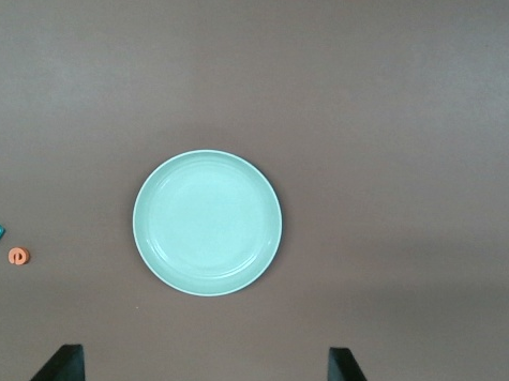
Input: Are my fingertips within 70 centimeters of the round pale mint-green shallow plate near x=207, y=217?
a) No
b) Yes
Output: b
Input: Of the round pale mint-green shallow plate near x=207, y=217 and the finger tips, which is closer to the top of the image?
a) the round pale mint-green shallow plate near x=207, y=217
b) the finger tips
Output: a
